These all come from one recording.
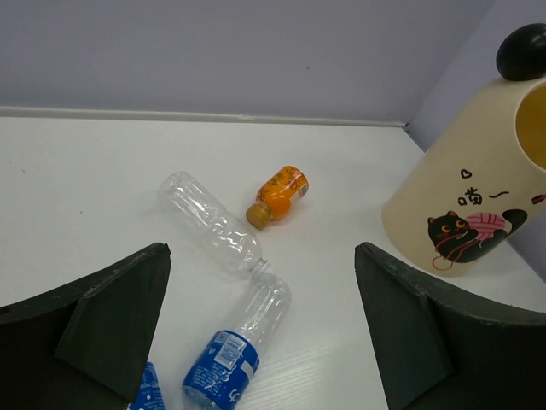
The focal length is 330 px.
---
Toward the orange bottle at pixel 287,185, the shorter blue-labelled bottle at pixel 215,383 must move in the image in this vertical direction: up.
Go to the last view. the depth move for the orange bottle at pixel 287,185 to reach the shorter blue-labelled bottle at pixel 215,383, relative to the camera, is closer
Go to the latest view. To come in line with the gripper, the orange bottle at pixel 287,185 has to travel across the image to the left.
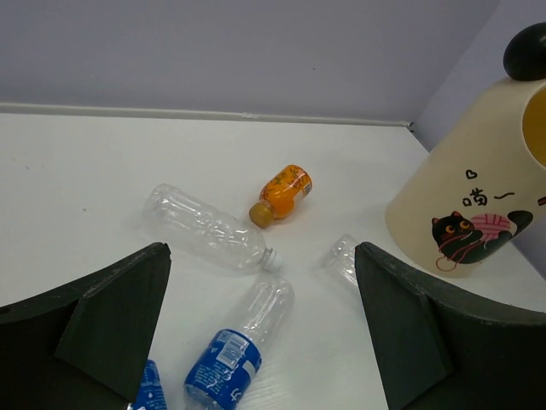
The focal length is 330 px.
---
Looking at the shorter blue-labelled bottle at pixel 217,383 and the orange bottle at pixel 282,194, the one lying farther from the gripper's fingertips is the orange bottle.
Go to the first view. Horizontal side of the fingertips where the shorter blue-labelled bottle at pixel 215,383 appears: left
